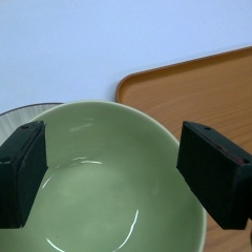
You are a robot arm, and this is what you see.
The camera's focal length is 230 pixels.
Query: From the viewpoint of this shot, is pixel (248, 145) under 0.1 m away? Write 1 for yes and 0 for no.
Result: 0
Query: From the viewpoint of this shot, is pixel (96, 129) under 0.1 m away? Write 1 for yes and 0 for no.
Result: 0
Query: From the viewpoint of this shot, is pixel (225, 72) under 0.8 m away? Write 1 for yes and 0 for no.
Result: 1
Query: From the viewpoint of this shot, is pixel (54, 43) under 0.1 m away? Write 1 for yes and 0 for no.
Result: 0
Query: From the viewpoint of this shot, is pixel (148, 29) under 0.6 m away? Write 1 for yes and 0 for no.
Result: 1
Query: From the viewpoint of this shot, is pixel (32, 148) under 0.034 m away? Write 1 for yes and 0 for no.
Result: 0
